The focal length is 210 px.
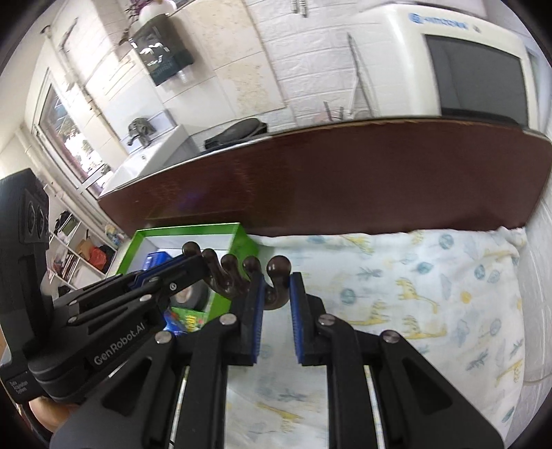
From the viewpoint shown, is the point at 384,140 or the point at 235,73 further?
the point at 235,73

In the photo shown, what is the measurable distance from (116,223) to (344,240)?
539mm

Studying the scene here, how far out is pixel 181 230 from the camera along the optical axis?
12.99 inches

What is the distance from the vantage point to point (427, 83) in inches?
5.17

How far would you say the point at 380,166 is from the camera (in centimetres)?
17.4

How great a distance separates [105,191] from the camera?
72.2 centimetres

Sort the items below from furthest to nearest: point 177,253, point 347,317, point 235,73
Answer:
point 235,73
point 177,253
point 347,317

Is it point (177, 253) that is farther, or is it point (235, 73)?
point (235, 73)

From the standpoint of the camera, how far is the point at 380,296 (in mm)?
219

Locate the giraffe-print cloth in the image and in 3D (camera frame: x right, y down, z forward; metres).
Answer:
[431, 283], at (0.184, 0.068, 0.198)

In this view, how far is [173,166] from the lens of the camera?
0.237 metres

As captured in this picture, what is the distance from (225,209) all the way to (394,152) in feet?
0.714

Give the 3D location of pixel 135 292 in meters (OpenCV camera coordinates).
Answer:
(-0.083, 0.039, 0.099)

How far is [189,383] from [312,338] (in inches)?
1.85

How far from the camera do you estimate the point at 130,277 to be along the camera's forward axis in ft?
0.446

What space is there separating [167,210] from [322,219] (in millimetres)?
249

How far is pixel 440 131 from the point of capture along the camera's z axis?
0.414 feet

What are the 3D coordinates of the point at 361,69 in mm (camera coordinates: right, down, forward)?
(201, -377, 379)
